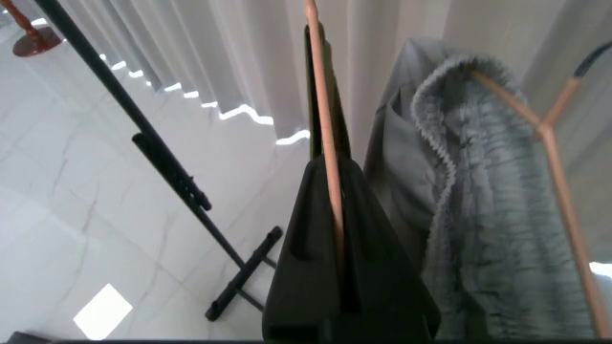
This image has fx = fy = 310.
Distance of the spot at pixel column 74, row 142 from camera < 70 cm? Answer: no
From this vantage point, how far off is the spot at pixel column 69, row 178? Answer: 156.3 cm or so.
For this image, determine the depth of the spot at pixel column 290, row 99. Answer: Close to 134.2 cm.
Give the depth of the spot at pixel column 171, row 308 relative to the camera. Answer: The spot at pixel column 171, row 308 sits about 112.1 cm away.
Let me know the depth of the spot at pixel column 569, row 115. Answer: It's about 72.5 cm away.
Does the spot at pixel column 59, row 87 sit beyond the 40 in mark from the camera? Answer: yes
